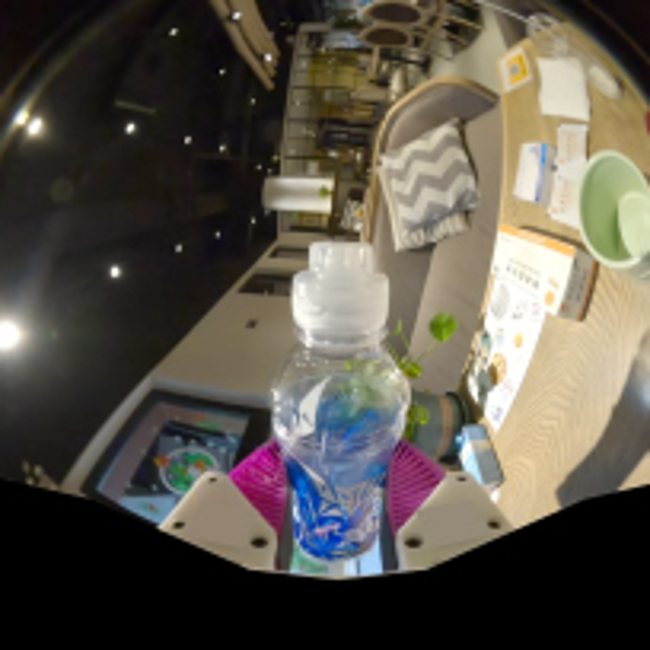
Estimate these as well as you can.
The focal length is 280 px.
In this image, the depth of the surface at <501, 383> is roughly 36.2 centimetres.
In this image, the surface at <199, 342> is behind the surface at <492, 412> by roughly 214.7 centimetres.
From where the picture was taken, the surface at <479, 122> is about 69.9 centimetres away.
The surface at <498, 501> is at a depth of 28.7 centimetres.
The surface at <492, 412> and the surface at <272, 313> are 302.8 centimetres apart.
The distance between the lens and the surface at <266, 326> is 294.3 centimetres.
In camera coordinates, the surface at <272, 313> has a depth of 325.4 centimetres.
